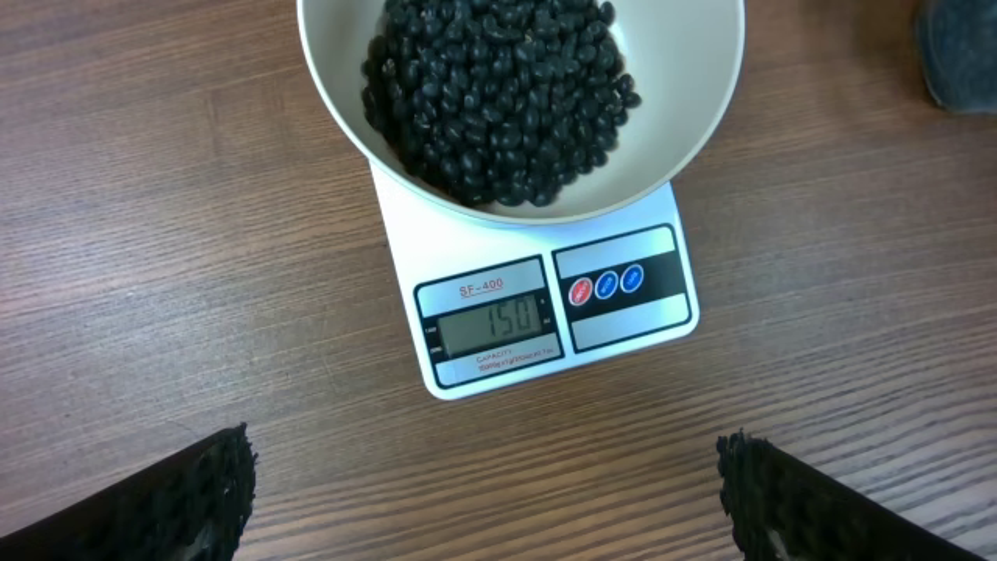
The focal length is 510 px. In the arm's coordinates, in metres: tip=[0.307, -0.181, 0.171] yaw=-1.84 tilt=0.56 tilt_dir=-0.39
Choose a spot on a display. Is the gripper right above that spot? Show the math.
Display: pixel (479, 328)
Where the gripper would land: (473, 380)
Gap right in the image ≈ 0.003 m
Gap up in the image ≈ 0.027 m
Image right, in the arm's axes = (cos(yaw), sin(yaw)) = (cos(-1.84), sin(-1.84)) = (-0.266, -0.964)
Image up, in the arm's axes = (-sin(yaw), cos(yaw)) = (0.964, -0.266)
Move = gap right * image right + gap up * image up = 0.003 * (-0.266, -0.964) + 0.027 * (0.964, -0.266) = (0.025, -0.010) m
Goal = tip + move = (0.307, -0.181) + (0.025, -0.010) = (0.332, -0.191) m
Distance to move = sqrt(0.025^2 + (-0.010)^2) = 0.027 m
Lined up (within 0.02 m)? 0.027 >= 0.02, so no
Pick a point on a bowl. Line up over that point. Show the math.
Bowl: pixel (679, 36)
Where the gripper would land: (473, 380)
Gap right in the image ≈ 0.088 m
Gap up in the image ≈ 0.157 m
Image right, in the arm's axes = (cos(yaw), sin(yaw)) = (cos(-1.84), sin(-1.84)) = (-0.266, -0.964)
Image up, in the arm's axes = (-sin(yaw), cos(yaw)) = (0.964, -0.266)
Move = gap right * image right + gap up * image up = 0.088 * (-0.266, -0.964) + 0.157 * (0.964, -0.266) = (0.128, -0.127) m
Goal = tip + move = (0.307, -0.181) + (0.128, -0.127) = (0.435, -0.308) m
Distance to move = sqrt(0.128^2 + (-0.127)^2) = 0.180 m
Lined up before the move (within 0.02 m)? 0.180 >= 0.02, so no
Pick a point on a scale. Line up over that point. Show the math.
Scale: pixel (535, 298)
Where the gripper would land: (473, 380)
Gap right in the image ≈ 0.032 m
Gap up in the image ≈ 0.042 m
Image right, in the arm's axes = (cos(yaw), sin(yaw)) = (cos(-1.84), sin(-1.84)) = (-0.266, -0.964)
Image up, in the arm's axes = (-sin(yaw), cos(yaw)) = (0.964, -0.266)
Move = gap right * image right + gap up * image up = 0.032 * (-0.266, -0.964) + 0.042 * (0.964, -0.266) = (0.032, -0.042) m
Goal = tip + move = (0.307, -0.181) + (0.032, -0.042) = (0.339, -0.223) m
Distance to move = sqrt(0.032^2 + (-0.042)^2) = 0.053 m
Lined up before the move (within 0.02 m)? 0.053 >= 0.02, so no
